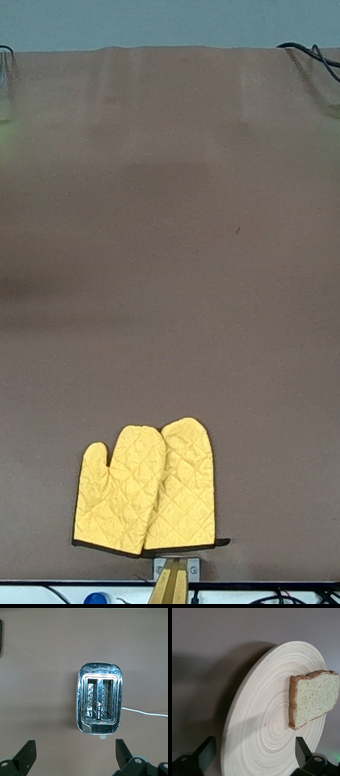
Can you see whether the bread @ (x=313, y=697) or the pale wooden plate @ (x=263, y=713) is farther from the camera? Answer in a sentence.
In terms of distance to the camera, between the bread @ (x=313, y=697) and the pale wooden plate @ (x=263, y=713) the larger belongs to the bread.

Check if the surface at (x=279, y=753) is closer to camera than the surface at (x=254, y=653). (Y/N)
N.

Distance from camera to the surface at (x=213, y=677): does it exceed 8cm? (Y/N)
Y.

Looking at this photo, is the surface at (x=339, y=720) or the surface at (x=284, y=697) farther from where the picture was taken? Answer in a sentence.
Between the surface at (x=339, y=720) and the surface at (x=284, y=697), the one lying at greater depth is the surface at (x=339, y=720).

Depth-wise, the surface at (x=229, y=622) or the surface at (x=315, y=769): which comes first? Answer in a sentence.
Of the surface at (x=229, y=622) and the surface at (x=315, y=769), nearest the camera position is the surface at (x=315, y=769).

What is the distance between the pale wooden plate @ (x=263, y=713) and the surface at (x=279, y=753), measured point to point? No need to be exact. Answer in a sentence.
From the pale wooden plate @ (x=263, y=713) to the surface at (x=279, y=753) it is 12cm.

